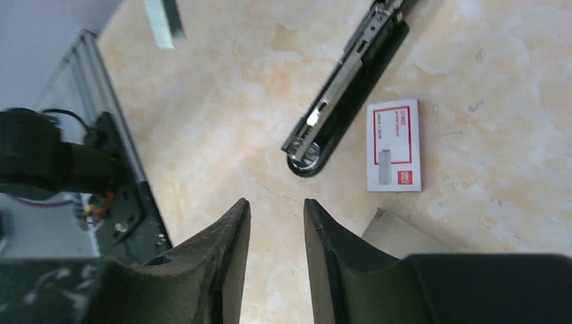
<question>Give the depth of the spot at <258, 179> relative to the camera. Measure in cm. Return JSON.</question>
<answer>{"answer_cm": 28.8}</answer>
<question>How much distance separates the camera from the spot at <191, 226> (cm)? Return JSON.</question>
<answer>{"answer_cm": 32.4}</answer>
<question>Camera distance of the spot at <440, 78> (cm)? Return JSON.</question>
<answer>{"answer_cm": 21.8}</answer>
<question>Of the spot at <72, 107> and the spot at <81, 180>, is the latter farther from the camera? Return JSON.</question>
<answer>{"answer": false}</answer>
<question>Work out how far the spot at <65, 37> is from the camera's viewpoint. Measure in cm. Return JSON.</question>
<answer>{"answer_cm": 52.5}</answer>
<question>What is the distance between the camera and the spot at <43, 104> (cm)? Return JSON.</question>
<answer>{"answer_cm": 57.5}</answer>
